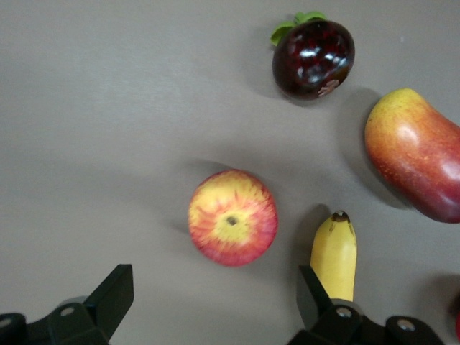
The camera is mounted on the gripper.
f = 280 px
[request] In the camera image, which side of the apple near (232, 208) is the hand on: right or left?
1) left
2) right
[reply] 1
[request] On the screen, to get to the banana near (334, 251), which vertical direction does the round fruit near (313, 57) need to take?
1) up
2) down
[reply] 2
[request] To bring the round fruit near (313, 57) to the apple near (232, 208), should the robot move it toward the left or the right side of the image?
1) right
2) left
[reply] 2
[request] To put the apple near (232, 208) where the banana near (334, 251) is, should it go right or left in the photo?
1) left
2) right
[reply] 2
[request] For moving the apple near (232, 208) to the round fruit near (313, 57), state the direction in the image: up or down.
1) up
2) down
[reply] 1
